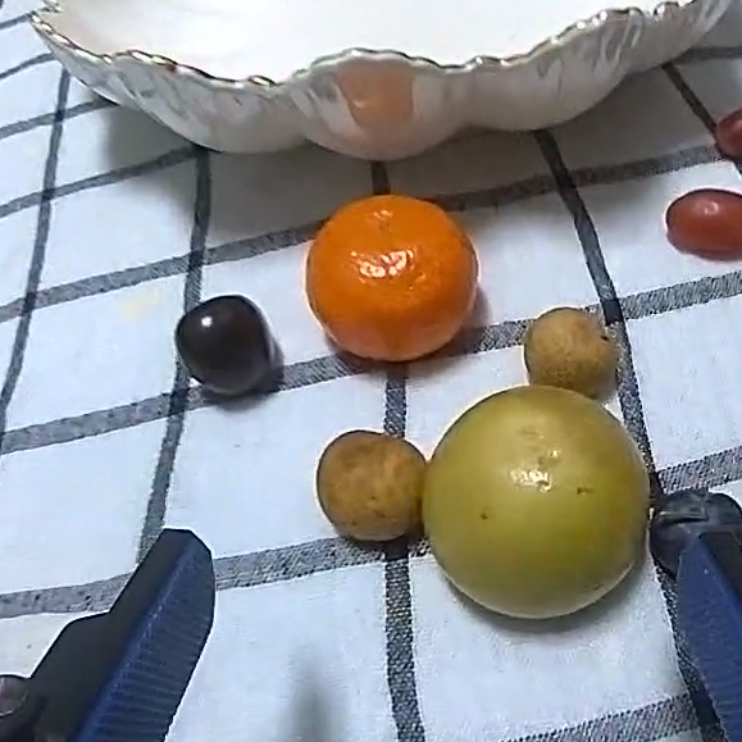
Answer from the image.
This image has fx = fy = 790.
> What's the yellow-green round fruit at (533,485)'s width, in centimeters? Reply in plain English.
A gripper closing on the yellow-green round fruit at (533,485) needs an opening of about 4.4 centimeters.
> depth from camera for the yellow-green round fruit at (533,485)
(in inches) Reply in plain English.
Measured from the camera, the yellow-green round fruit at (533,485) is 5.6 inches away.
